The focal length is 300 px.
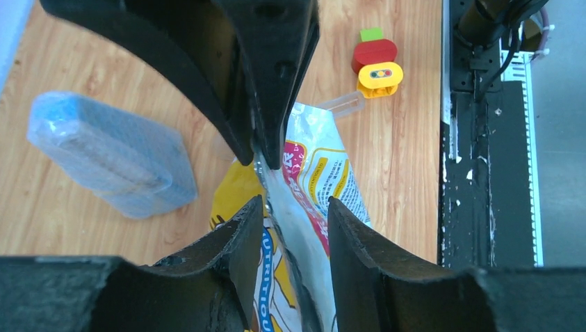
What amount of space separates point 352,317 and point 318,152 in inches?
5.72

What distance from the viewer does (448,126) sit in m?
0.44

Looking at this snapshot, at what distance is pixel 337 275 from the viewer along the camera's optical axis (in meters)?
0.11

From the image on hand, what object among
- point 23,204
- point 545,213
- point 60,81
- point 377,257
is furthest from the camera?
point 60,81

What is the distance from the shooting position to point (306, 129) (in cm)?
21.0

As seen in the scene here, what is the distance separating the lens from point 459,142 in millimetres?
431

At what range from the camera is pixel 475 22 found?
1.369ft

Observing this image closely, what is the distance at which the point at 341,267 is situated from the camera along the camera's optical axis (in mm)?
101

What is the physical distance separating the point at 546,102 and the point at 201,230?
536 mm

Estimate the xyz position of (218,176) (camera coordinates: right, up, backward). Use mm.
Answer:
(-109, -15, -443)

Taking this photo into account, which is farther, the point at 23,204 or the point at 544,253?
the point at 23,204

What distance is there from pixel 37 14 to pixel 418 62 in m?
0.66

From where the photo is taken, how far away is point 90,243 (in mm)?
434

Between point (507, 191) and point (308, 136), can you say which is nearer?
point (308, 136)

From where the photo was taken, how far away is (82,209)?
446 mm

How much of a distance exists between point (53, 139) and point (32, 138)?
0.02 meters

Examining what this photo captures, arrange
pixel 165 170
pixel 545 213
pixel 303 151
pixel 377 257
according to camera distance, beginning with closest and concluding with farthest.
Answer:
1. pixel 377 257
2. pixel 303 151
3. pixel 165 170
4. pixel 545 213

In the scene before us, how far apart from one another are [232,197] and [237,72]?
0.345 ft

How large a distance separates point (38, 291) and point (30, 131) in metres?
0.28

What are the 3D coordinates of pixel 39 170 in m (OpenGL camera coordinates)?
(-0.391, -0.007, -0.465)

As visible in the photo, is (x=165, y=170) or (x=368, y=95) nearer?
(x=165, y=170)

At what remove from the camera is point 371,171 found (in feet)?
1.41

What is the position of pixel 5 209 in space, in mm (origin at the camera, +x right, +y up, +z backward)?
(-432, -65, -454)
